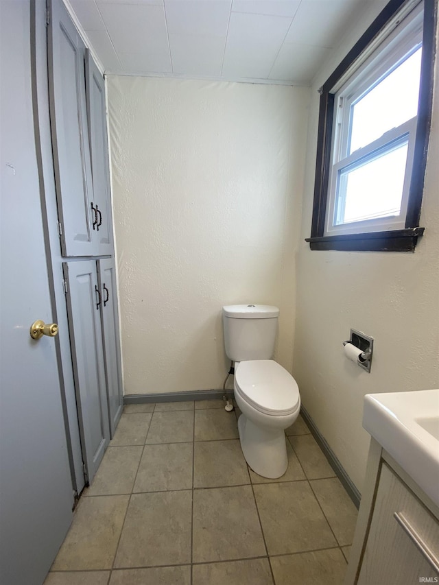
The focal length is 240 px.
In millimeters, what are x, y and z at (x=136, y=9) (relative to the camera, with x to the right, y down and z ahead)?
(-374, -1271, 1097)

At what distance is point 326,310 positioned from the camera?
140cm

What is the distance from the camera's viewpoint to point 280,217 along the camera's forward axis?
5.65 feet

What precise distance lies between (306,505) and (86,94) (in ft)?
7.33

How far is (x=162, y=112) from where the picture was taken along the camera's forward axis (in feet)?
5.06

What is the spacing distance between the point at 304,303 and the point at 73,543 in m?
1.66

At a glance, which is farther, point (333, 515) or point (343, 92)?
point (343, 92)

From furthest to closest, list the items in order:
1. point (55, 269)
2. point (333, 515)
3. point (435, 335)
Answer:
point (333, 515) > point (55, 269) > point (435, 335)

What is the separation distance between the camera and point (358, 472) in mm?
1122

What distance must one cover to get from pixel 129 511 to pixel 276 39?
239 cm

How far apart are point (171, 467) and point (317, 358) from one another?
1.04 meters

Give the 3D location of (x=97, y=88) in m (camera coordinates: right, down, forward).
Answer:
(-0.69, -1.15, 1.38)

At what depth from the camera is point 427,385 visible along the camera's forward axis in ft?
2.60

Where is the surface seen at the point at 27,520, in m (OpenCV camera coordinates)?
(-0.60, 0.72, 0.77)

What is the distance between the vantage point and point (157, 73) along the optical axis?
1.50 metres

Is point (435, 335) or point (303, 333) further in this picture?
point (303, 333)

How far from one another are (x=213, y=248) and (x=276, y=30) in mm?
1147

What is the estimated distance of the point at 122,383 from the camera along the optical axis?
182 centimetres

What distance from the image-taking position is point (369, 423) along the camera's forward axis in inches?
22.2

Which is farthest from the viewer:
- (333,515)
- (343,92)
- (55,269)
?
(343,92)

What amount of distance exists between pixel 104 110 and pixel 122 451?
80.1 inches

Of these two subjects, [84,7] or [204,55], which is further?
[204,55]

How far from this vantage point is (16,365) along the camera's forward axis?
2.39ft
